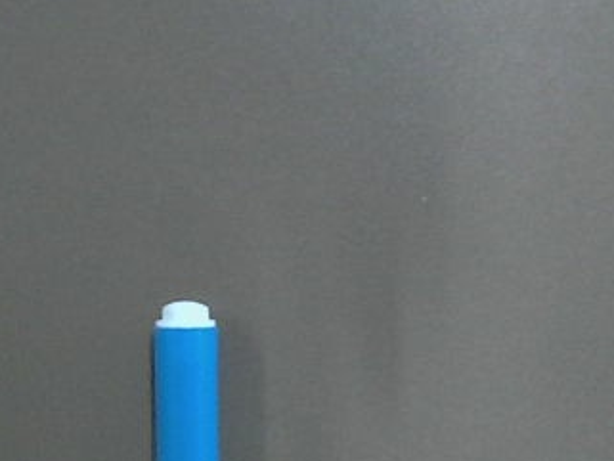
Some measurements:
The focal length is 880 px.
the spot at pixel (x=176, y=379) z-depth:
0.20 m
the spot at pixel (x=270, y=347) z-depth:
0.21 m
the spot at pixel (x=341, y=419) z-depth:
0.21 m
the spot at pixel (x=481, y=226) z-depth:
0.22 m
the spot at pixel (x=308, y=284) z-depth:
0.21 m
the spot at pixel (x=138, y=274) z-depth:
0.21 m
